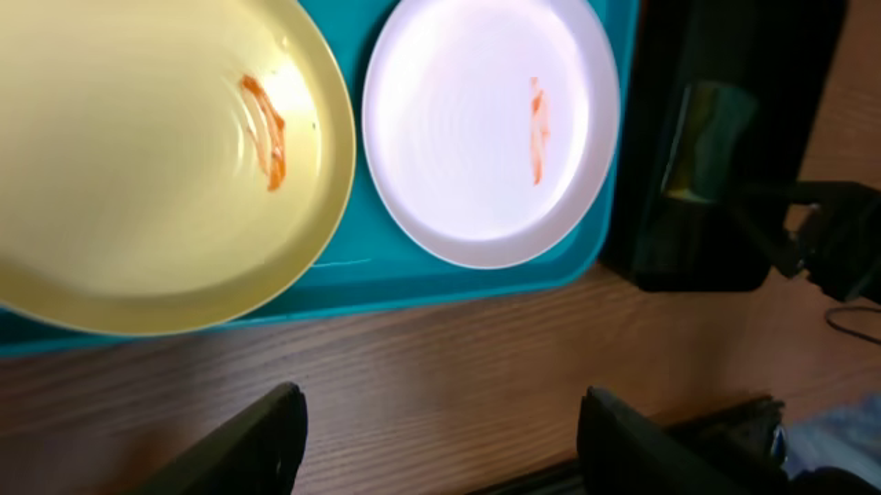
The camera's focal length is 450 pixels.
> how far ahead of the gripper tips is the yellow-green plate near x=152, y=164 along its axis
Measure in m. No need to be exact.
0.14 m.
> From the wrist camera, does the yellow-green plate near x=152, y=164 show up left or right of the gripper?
Left.
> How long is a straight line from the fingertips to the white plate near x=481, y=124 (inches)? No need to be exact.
9 in.
